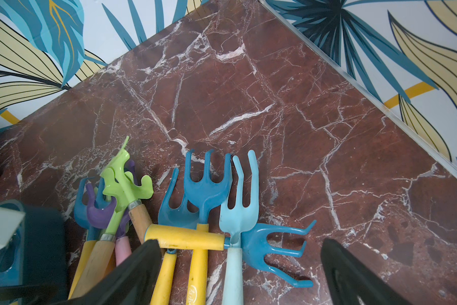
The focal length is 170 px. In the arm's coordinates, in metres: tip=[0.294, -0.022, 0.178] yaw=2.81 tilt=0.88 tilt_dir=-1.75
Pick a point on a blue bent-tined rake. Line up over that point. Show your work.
Blue bent-tined rake: at (271, 251)
Going straight down, the gripper lands at: (259, 237)
Gap right in the picture ~ 0.012 m
Gap up in the picture ~ -0.015 m
Picture right, in the arm's axes = (cos(yaw), sin(yaw)) = (cos(2.81), sin(2.81)) = (-0.946, 0.326)
Picture up, in the arm's axes = (-sin(yaw), cos(yaw)) = (-0.326, -0.946)
Move = gap right * picture right + gap up * picture up = 0.012 * (-0.946, 0.326) + (-0.015) * (-0.326, -0.946) = (-0.006, 0.018) m
New position = tip + move = (0.294, -0.022) + (-0.006, 0.018) = (0.288, -0.004) m
Length of the move = sqrt((-0.006)**2 + 0.018**2) = 0.019 m
Lined up before moving (within 0.02 m)? 0.019 < 0.02, so yes
